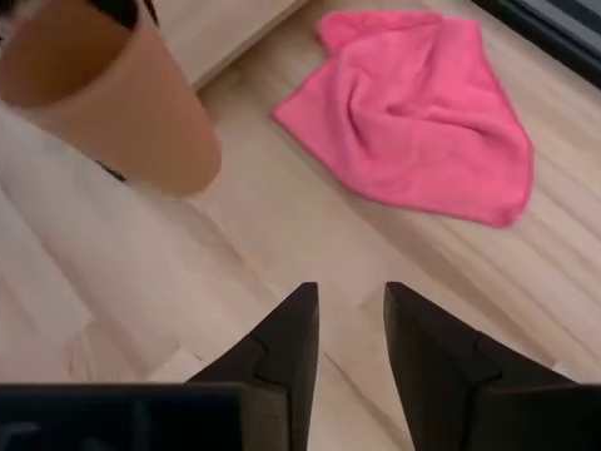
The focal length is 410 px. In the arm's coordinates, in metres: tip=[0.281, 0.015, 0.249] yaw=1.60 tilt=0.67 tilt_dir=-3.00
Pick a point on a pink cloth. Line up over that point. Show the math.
Pink cloth: pixel (401, 117)
Spot straight below the gripper: (356, 339)
Offset right in the image ≈ 0.048 m
Offset up in the image ≈ 0.209 m
Image right, in the arm's axes = (cos(yaw), sin(yaw)) = (cos(1.60), sin(1.60)) = (-0.029, 1.000)
Image up, in the arm's axes = (-sin(yaw), cos(yaw)) = (-1.000, -0.029)
Move = offset right × image right + offset up × image up = 0.048 × (-0.029, 1.000) + 0.209 × (-1.000, -0.029) = (-0.210, 0.042) m
Goal = tip + move = (0.281, 0.015) + (-0.210, 0.042) = (0.071, 0.057) m
Distance to move = √((-0.210)² + 0.042²) = 0.214 m
Lined up before moving (within 0.02 m)? 0.214 ≥ 0.02, so no
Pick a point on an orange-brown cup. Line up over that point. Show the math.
Orange-brown cup: pixel (105, 87)
Spot straight below the gripper: (356, 339)
Offset right in the image ≈ -0.111 m
Offset up in the image ≈ 0.100 m
Image right, in the arm's axes = (cos(yaw), sin(yaw)) = (cos(1.60), sin(1.60)) = (-0.029, 1.000)
Image up, in the arm's axes = (-sin(yaw), cos(yaw)) = (-1.000, -0.029)
Move = offset right × image right + offset up × image up = -0.111 × (-0.029, 1.000) + 0.100 × (-1.000, -0.029) = (-0.097, -0.114) m
Goal = tip + move = (0.281, 0.015) + (-0.097, -0.114) = (0.184, -0.099) m
Distance to move = √((-0.097)² + (-0.114)²) = 0.150 m
Lined up before moving (within 0.02 m)? 0.150 ≥ 0.02, so no
